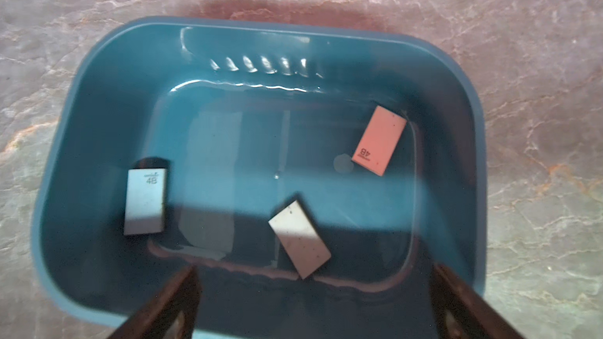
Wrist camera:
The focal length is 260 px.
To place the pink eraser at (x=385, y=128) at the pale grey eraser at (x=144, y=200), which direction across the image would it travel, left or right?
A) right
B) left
B)
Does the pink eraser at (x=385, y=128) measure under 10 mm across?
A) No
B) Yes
A)
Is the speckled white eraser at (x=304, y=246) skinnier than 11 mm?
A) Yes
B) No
B)
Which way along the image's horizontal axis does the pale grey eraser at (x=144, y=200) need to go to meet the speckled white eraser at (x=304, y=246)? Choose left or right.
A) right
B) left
A)
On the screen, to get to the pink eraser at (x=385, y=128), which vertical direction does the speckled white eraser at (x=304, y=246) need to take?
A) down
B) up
B)
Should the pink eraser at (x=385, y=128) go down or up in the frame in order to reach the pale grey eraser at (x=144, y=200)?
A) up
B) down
B)
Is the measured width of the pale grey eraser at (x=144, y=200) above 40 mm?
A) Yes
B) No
B)
